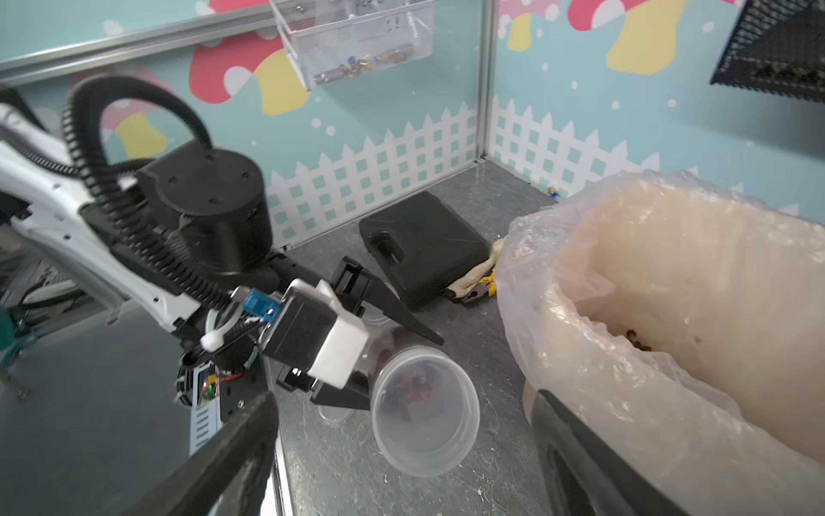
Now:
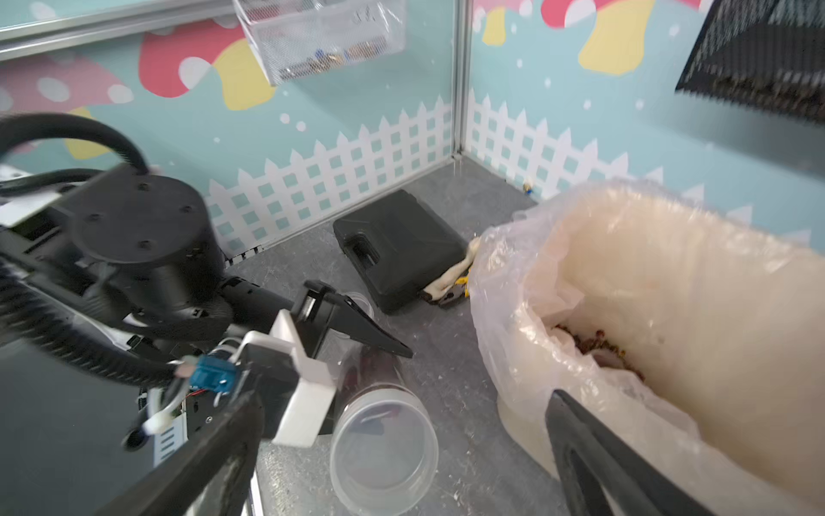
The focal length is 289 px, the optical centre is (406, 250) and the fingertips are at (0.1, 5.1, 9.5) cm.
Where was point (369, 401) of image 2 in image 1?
[408, 356]
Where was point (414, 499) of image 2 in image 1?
[454, 460]
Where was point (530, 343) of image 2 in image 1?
[560, 322]
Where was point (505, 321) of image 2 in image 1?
[535, 303]
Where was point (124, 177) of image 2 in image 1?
[194, 150]
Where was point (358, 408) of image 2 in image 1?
[396, 364]
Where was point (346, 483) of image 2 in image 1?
[387, 442]
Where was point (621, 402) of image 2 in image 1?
[656, 378]
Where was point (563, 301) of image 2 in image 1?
[594, 288]
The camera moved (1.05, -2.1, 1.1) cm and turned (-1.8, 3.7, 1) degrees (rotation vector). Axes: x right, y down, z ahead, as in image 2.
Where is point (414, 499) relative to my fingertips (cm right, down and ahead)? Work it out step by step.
Match in image 1: (454, 460)
Lens distortion: small
Corrected for the turn = (454, 460) rotated by (1.8, -3.7, -1) degrees = (438, 444)
Parallax in y = 444 − 499 = -55 px
Pixels from centre = 444 − 250 = 194 px
Depth = (focal length × move down − pixels from centre × move ahead) ÷ parallax = (289 × (-2.1) − 194 × 1.1) ÷ (-55) = (-606.9 − 213.4) ÷ (-55) = -820.3 ÷ (-55) = 14.9 cm
Right of the camera ≈ 0.5 cm
Down from the camera ≈ 12.0 cm
From the fingertips = (right, down, depth) − fingertips = (0.5, 12.0, 14.9) − (0.1, 5.1, 9.5) = (0.4, 6.9, 5.4) cm
Between the fingers? no
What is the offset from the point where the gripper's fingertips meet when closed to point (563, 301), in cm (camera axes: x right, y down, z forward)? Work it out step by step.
Match in image 1: (594, 288)
Lens distortion: small
Corrected for the turn = (594, 288) rotated by (1.8, -3.7, -1) degrees = (568, 275)
Parallax in y = 275 − 301 = -26 px
Pixels from centre = 275 − 250 = 25 px
Depth = (focal length × move down − pixels from centre × move ahead) ÷ parallax = (289 × (-2.1) − 25 × 1.1) ÷ (-26) = (-606.9 − 27.5) ÷ (-26) = -634.4 ÷ (-26) = 24.4 cm
Right of the camera ≈ 13.4 cm
Down from the camera ≈ 4.0 cm
From the fingertips = (right, down, depth) − fingertips = (13.4, 4.0, 24.4) − (0.1, 5.1, 9.5) = (13.3, -1.1, 14.9) cm
Between the fingers? no
